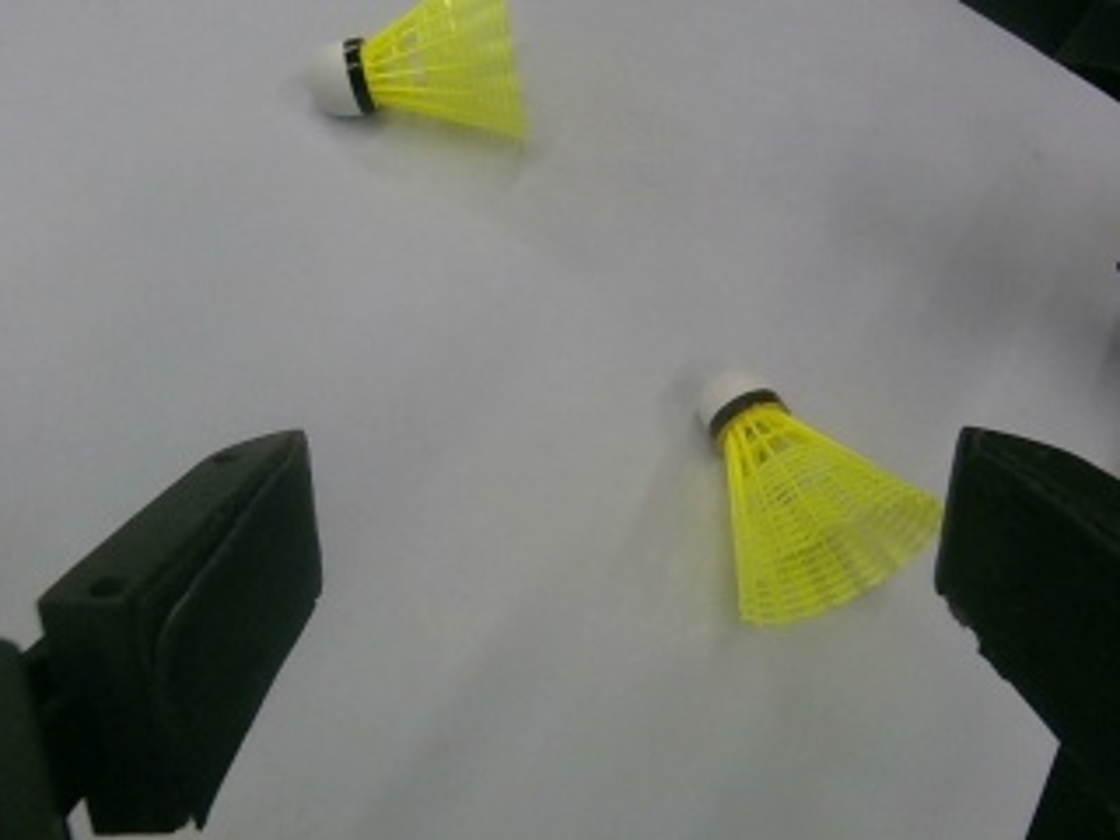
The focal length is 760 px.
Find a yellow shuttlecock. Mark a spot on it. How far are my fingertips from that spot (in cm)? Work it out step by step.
Where the fingertips would meet: pixel (623, 463), depth ≈ 11.2 cm
Yellow shuttlecock: pixel (432, 68), depth ≈ 27.7 cm
Forward = object depth - fingertip depth = 27.7 - 11.2 = 16.5 cm
Right of the fingertips ≈ -5.4 cm
Down from the fingertips ≈ -13.5 cm
Straight-line distance = sqrt(forward^2 + right^2 + down^2) = sqrt(16.5^2 + (-5.4)^2 + (-13.5)^2) = 22.0 cm
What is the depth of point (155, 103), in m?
0.280
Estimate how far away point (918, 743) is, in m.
0.233
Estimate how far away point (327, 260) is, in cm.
26.6
